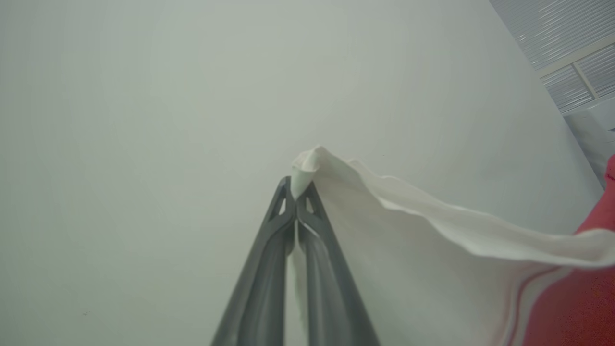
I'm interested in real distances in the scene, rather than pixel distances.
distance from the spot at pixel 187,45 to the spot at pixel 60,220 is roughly 0.398 metres
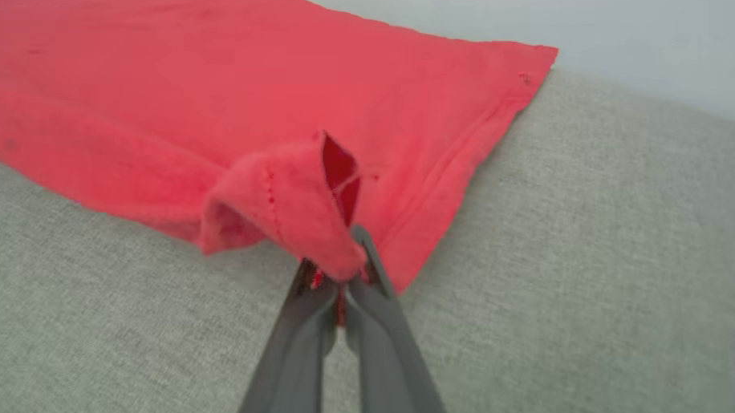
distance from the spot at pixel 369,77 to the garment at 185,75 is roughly 0.106 metres
